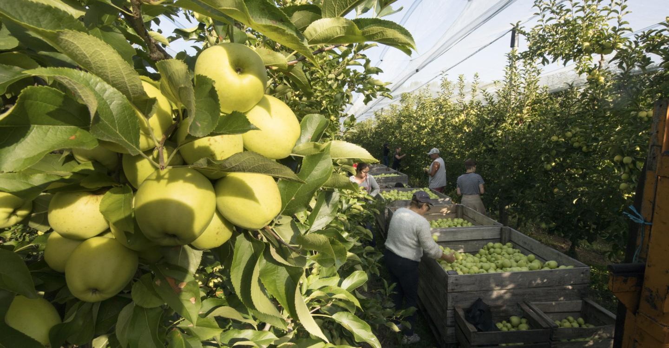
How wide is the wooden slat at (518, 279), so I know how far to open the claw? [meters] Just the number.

0.11

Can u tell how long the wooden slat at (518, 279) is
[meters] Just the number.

1.10

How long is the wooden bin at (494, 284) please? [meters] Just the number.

1.34

